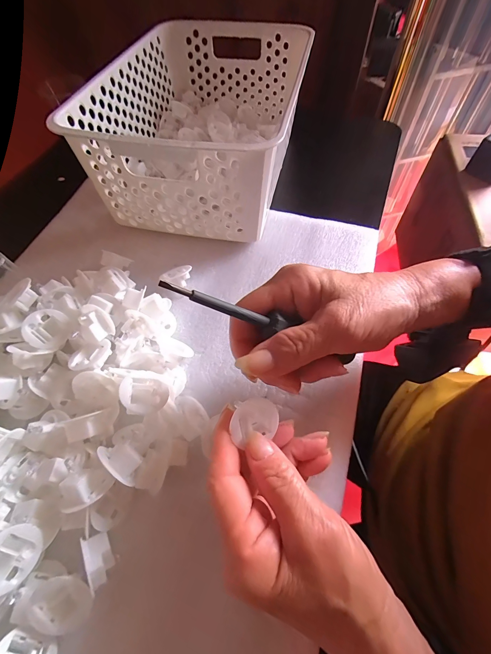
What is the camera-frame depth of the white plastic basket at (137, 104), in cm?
36.4
